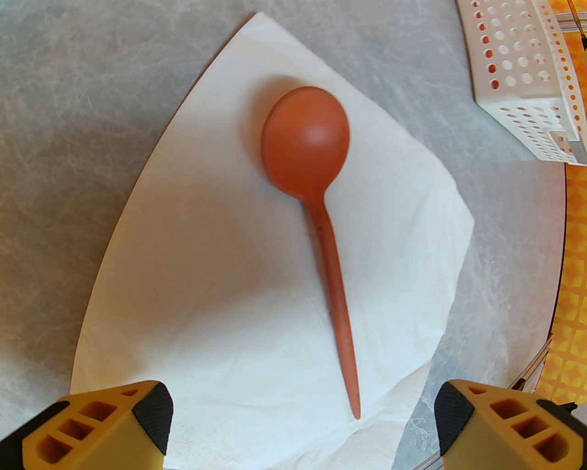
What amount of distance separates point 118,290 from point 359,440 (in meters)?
0.168

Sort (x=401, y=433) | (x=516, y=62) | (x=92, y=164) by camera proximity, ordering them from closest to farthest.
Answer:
(x=92, y=164) → (x=516, y=62) → (x=401, y=433)

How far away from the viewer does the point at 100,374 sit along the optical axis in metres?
0.093

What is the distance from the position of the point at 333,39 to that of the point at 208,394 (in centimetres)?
17.6

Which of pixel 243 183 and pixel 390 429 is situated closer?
pixel 243 183

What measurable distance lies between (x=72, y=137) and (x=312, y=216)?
0.336 feet

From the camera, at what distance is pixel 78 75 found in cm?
7.7

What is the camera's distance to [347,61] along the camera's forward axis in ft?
0.431

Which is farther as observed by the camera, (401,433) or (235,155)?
(401,433)

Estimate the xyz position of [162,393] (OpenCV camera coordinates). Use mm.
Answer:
(-44, 48, 84)

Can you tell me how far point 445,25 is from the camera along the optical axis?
0.561 feet

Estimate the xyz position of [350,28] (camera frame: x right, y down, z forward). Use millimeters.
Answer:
(29, -115, 130)

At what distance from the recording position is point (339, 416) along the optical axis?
0.155 m

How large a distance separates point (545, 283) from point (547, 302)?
0.061 meters

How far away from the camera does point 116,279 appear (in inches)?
3.75

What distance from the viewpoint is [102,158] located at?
89 millimetres

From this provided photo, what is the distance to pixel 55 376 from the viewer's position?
8.4 centimetres

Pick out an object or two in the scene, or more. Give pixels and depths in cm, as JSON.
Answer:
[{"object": "reddish-brown spoon", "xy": [305, 138], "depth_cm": 10.6}, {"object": "white paper napkin", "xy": [206, 276], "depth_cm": 11.2}]
